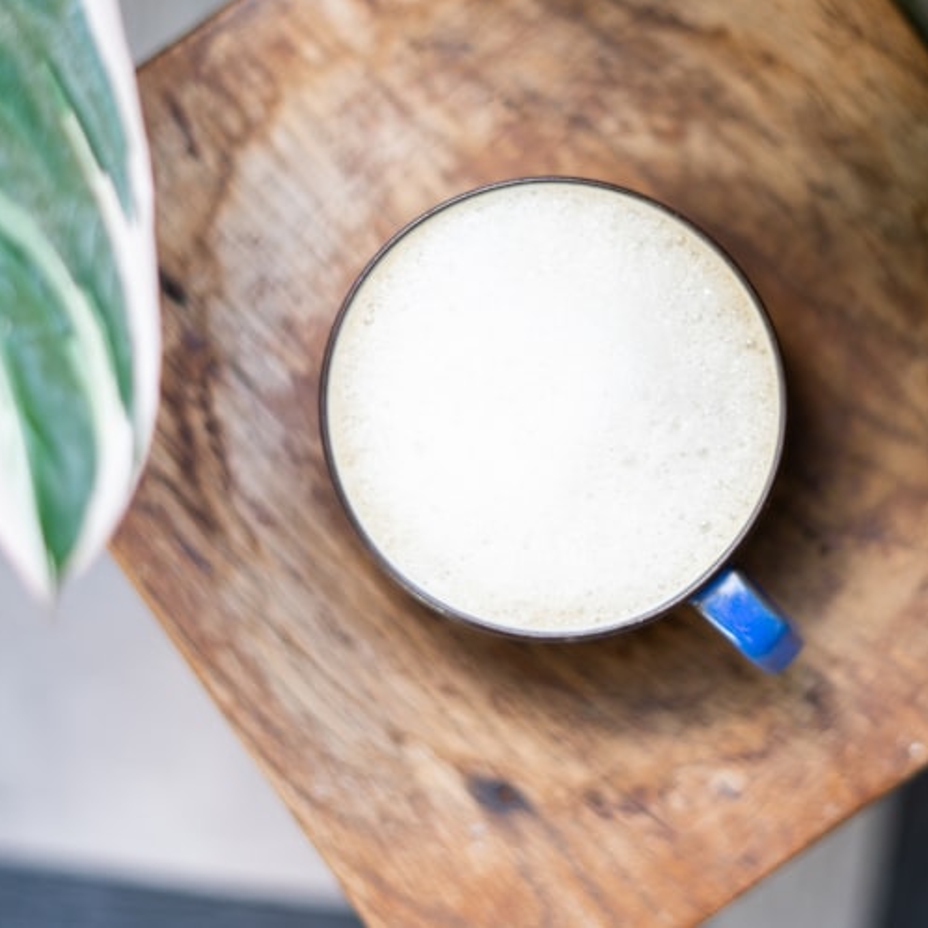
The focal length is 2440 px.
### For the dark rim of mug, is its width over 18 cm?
no

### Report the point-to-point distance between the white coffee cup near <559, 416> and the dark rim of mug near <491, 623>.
It's about 4.4 cm.

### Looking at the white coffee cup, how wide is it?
9.4 cm

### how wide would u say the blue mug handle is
My estimate is 1.1 cm.

